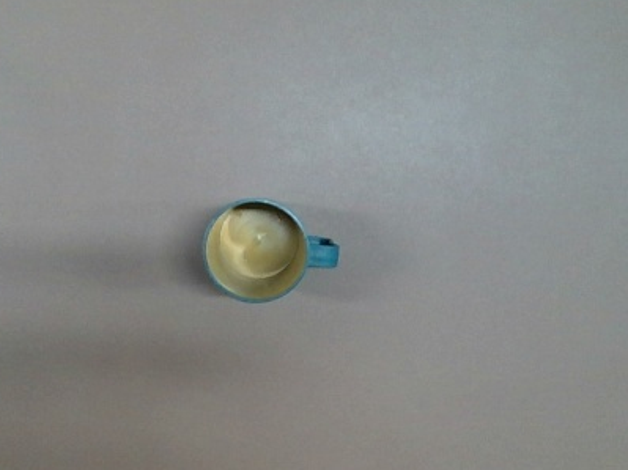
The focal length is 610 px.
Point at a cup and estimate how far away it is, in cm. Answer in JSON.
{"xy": [262, 252], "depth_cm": 56.3}
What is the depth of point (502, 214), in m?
0.542
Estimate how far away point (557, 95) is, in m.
0.521
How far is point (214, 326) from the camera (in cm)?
57.9
